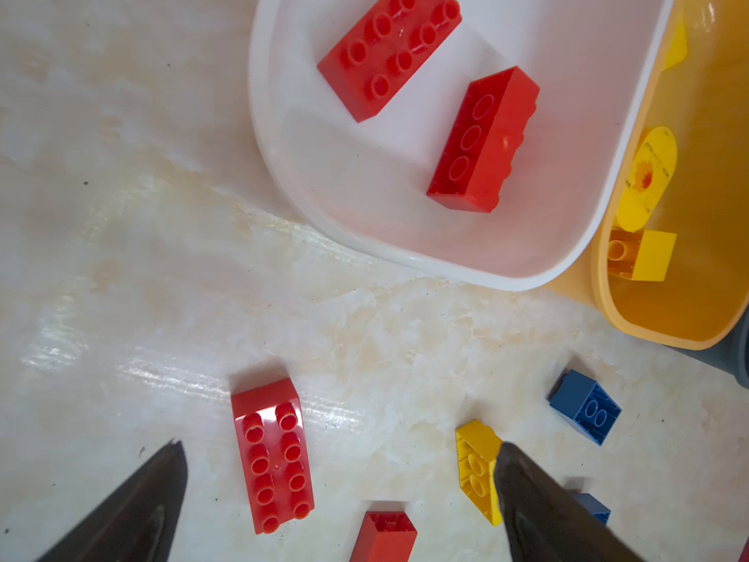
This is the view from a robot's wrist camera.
width across the long red studded plastic brick: 31 millimeters
the white plastic tub distance to camera: 98 millimeters
d(the long red studded plastic brick @ column 274, row 455, the white plastic tub @ column 260, row 119): 148 millimeters
